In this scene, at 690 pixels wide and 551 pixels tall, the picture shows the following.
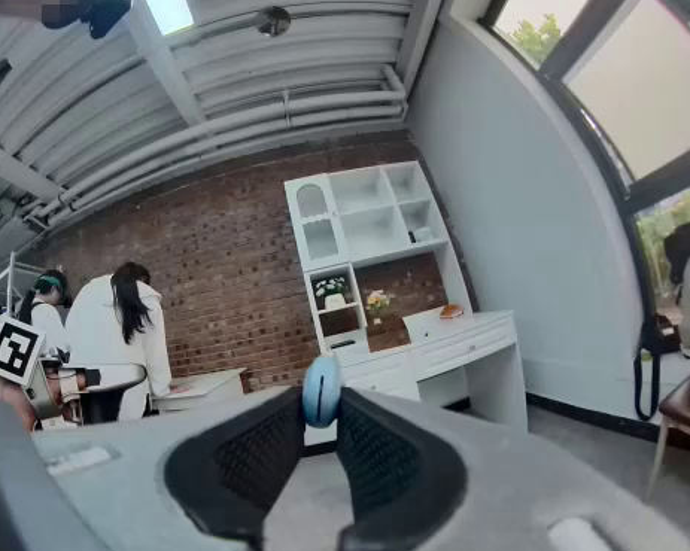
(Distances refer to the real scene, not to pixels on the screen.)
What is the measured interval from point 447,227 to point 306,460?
2.168m

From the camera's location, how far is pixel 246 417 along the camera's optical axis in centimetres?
7.0

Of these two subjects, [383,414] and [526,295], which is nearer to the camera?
[383,414]

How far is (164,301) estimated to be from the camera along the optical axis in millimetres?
1476

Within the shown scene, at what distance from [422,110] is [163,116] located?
2.371 m

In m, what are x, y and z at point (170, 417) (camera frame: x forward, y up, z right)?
(0.059, -0.052, -0.062)

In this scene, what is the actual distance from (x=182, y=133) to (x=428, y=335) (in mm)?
2206

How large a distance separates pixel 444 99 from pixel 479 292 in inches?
61.50

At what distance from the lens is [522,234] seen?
1.188m

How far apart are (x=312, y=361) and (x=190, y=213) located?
1612mm

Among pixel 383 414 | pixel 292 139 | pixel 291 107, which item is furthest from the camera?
pixel 292 139

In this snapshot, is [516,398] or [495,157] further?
[495,157]

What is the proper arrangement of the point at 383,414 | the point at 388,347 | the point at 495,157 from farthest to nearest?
the point at 495,157 > the point at 388,347 > the point at 383,414

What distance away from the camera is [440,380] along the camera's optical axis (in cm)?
153.6

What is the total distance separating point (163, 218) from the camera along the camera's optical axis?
5.274 ft

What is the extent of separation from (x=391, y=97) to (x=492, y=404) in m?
2.403

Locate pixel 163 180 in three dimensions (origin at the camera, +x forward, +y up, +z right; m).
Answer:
(1.678, 0.936, -1.752)

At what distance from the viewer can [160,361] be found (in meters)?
0.806

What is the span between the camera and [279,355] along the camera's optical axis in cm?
151.8

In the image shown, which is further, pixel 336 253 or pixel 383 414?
pixel 336 253

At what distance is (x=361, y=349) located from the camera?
3.797 feet

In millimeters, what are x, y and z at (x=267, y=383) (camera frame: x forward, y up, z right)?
(1466, -787, -548)

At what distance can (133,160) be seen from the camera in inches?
48.17
